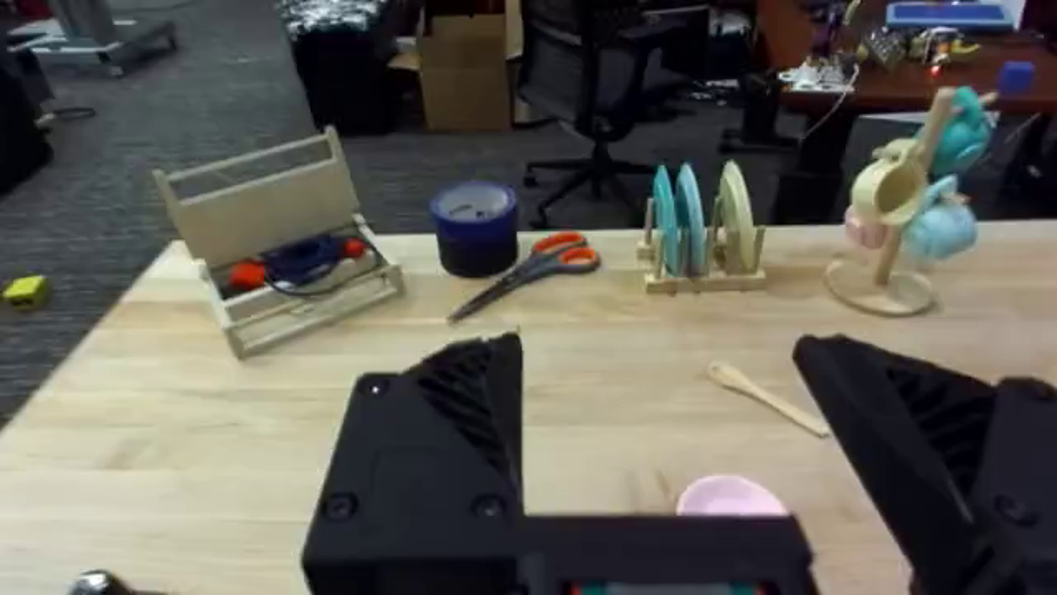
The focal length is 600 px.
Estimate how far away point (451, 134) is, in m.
3.20
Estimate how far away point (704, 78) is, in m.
3.50
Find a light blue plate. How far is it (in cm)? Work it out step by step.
Pixel: (687, 197)
Edges: (684, 164), (700, 275)
Span in the image = √((700 − 684)² + (275 − 164)²) = 112 px
True span ≈ 11.5 cm
Depth = focal length × true span / span in the image = 600 × 11.5 / 112 = 61.6 cm
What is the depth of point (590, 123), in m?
2.09
